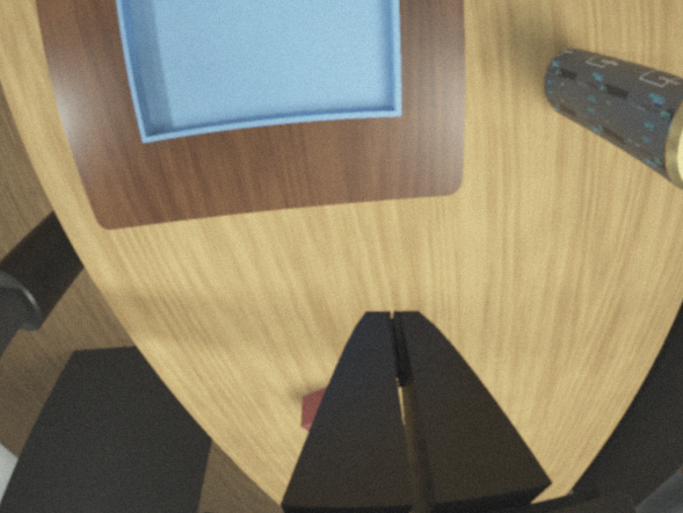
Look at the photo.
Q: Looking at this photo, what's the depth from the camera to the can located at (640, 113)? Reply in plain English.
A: Maybe 13.3 centimetres.
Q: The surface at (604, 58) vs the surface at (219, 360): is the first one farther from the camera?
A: No.
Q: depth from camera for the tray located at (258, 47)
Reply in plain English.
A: Around 21.3 centimetres.
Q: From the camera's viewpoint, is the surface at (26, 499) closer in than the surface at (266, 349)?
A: No.
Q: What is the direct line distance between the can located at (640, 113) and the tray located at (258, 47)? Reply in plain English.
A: It's about 22.1 centimetres.
